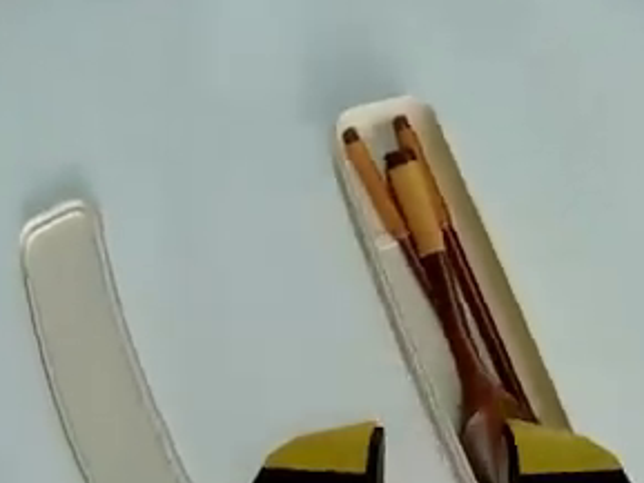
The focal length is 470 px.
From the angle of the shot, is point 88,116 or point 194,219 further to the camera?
point 88,116

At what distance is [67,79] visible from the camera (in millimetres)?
266

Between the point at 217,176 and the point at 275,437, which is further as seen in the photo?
the point at 217,176

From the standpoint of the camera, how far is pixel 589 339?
20.6 cm

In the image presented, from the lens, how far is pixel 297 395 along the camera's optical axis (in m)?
0.205

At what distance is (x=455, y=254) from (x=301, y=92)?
0.124m

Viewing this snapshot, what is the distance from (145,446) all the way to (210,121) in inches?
6.70

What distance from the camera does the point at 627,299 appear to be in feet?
0.694

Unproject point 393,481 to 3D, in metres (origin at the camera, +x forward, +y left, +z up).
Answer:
(0.190, -0.027, -0.108)

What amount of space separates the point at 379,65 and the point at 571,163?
0.413ft

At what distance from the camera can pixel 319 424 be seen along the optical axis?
0.657ft

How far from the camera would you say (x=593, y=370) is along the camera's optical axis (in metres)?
0.201

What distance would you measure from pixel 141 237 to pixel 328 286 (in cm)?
10.0

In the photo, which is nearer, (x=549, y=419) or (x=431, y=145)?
(x=549, y=419)

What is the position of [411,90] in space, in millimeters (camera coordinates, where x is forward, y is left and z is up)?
(254, -49, 86)

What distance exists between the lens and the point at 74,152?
0.813ft

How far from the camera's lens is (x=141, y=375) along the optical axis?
20.8cm

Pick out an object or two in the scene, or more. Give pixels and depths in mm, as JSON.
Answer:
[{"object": "white desk", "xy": [629, 188], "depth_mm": 232}, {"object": "cutlery case", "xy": [404, 310], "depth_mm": 211}]
